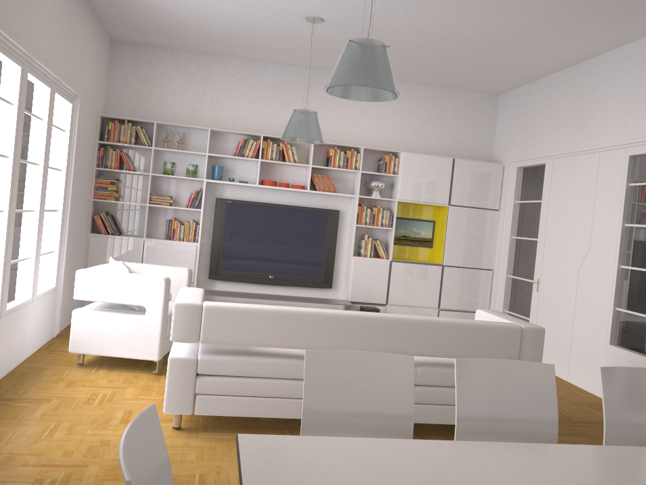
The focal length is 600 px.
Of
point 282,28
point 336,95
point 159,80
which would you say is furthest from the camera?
point 159,80

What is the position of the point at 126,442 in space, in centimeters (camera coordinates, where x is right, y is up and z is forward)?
(-45, -45, 138)

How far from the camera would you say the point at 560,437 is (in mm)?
4579

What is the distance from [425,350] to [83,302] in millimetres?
4895

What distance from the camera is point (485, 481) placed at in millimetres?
1855

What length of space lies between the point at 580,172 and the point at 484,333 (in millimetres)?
3156

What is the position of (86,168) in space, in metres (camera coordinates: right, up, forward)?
(-2.73, 0.86, 6.93)

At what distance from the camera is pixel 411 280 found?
26.7ft

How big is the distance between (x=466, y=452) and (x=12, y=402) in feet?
11.1

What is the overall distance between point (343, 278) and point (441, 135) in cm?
246

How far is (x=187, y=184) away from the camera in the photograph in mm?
7827

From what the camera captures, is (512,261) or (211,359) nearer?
(211,359)

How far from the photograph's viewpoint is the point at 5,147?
173 inches

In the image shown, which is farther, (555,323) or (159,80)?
(159,80)

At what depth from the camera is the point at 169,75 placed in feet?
25.6

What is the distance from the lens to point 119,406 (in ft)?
14.2

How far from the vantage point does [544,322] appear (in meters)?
6.99

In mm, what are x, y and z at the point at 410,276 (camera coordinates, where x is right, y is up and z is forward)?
(1180, -456, 8121)

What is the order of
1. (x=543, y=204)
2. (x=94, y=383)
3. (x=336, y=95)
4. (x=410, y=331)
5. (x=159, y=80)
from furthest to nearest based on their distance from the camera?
(x=159, y=80) → (x=543, y=204) → (x=94, y=383) → (x=410, y=331) → (x=336, y=95)

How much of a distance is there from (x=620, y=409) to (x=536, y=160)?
5.18 meters

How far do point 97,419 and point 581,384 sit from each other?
186 inches

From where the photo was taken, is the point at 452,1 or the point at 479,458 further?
the point at 452,1

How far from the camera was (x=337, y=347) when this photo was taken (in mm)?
4059
